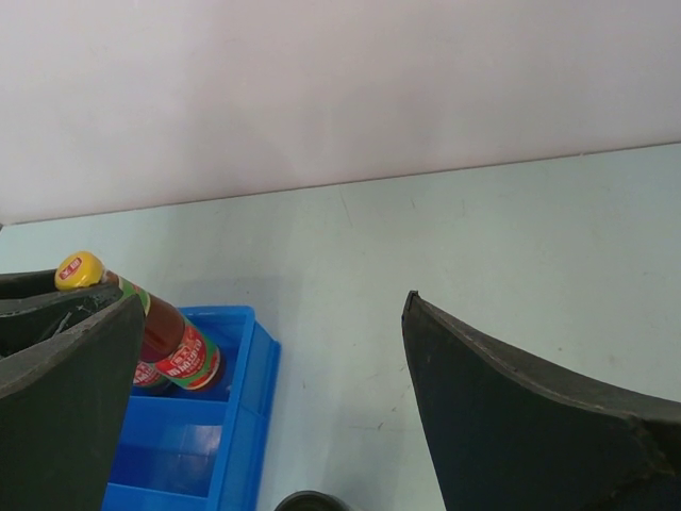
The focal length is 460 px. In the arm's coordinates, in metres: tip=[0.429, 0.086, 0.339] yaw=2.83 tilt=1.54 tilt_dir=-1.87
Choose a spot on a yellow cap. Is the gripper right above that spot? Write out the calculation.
Yellow cap: at (79, 272)
Where the gripper would land: (414, 485)
Error right in the picture ≈ -0.172 m
Error up in the picture ≈ 0.102 m
Picture right, in the arm's axes = (cos(yaw), sin(yaw)) = (cos(2.83), sin(2.83)) = (-0.952, 0.307)
Picture up, in the arm's axes = (-sin(yaw), cos(yaw)) = (-0.307, -0.952)
Move = error right × picture right + error up × picture up = -0.172 × (-0.952, 0.307) + 0.102 × (-0.307, -0.952) = (0.132, -0.150) m
Goal = tip + move = (0.429, 0.086) + (0.132, -0.150) = (0.561, -0.064) m
Distance to move = √(0.132² + (-0.150)²) = 0.200 m
Lined up (within 0.02 m)? 0.200 ≥ 0.02, so no
